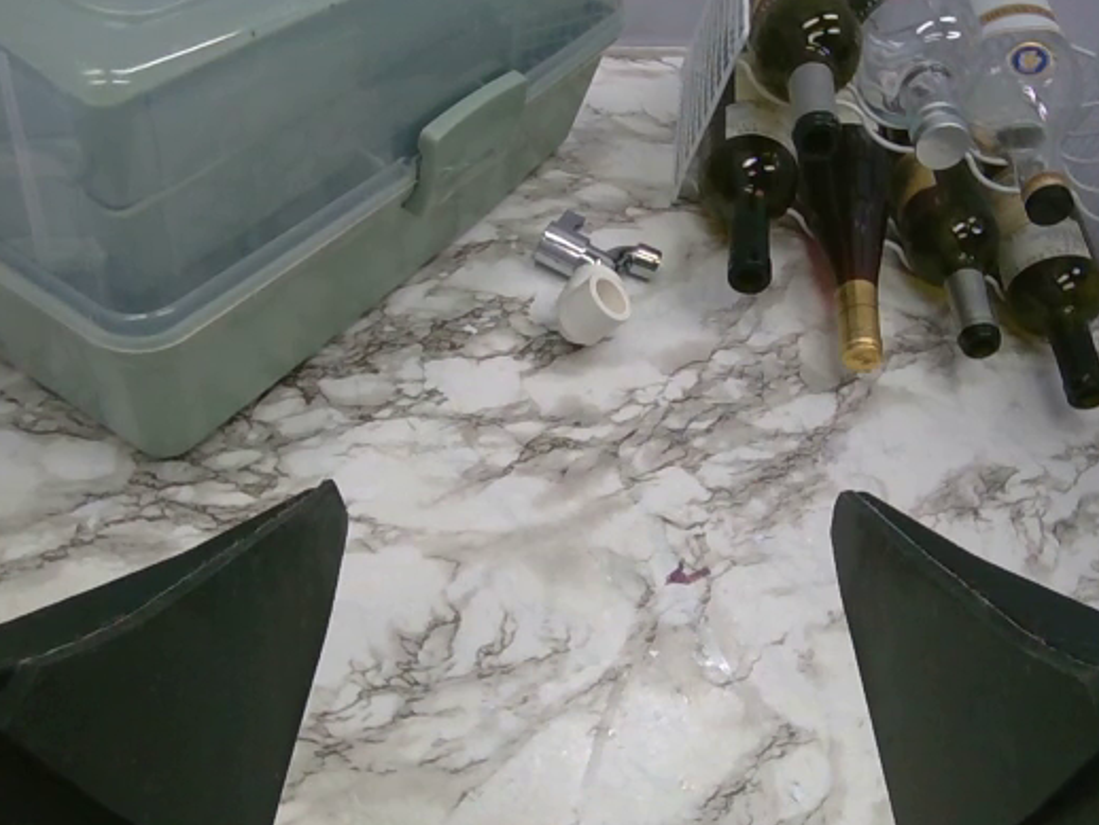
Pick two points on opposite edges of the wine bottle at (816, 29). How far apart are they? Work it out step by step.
True size ≈ 7.0 cm
Edges: (752, 29), (858, 29)
Size in pixels = 858 - 752 = 106 px
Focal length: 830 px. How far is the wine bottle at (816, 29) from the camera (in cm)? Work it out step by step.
Depth = focal length · true size / size in pixels = 830 · 7.0 / 106 = 54.8 cm
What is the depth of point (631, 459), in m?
0.493
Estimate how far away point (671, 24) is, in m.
0.812
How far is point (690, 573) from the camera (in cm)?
45.7
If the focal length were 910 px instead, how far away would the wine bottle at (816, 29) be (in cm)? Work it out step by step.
Depth = focal length · true size / size in pixels = 910 · 7.0 / 106 = 60.1 cm
